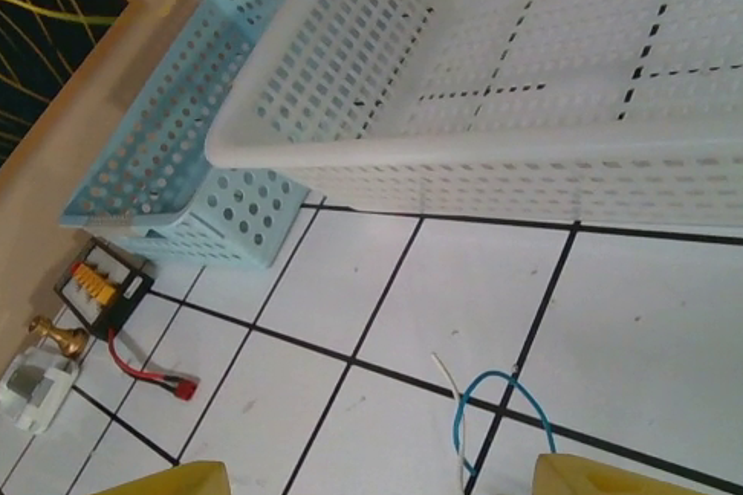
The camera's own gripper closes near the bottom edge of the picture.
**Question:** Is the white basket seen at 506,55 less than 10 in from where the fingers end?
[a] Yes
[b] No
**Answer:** [b] No

